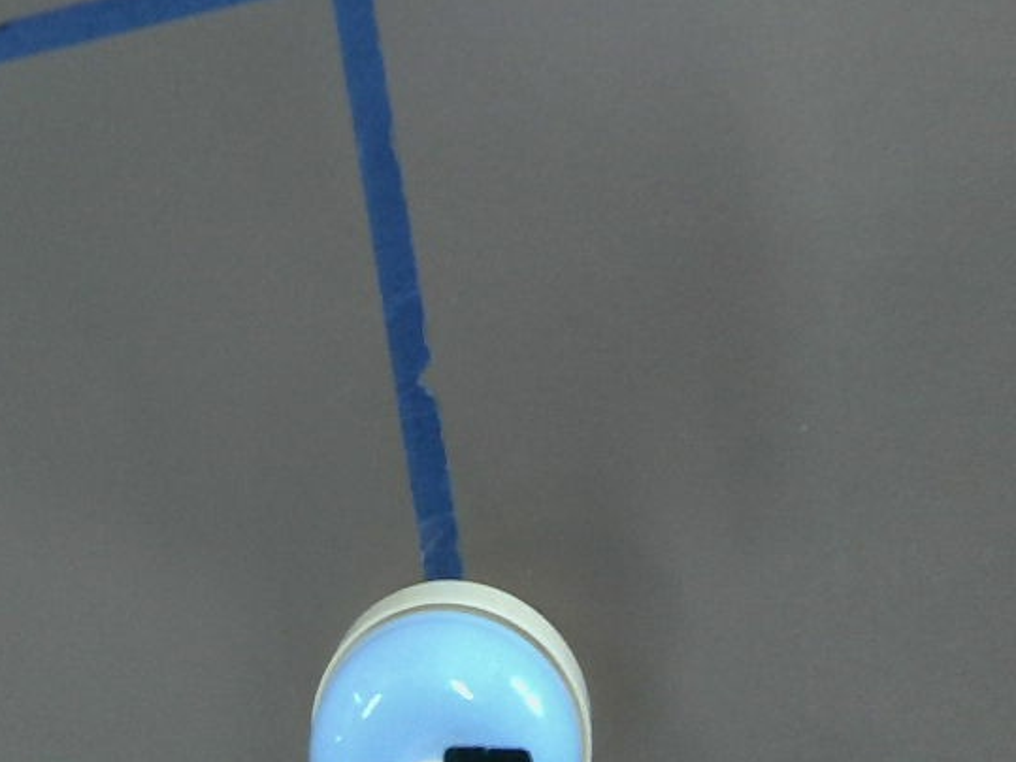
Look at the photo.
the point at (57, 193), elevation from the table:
0.000 m
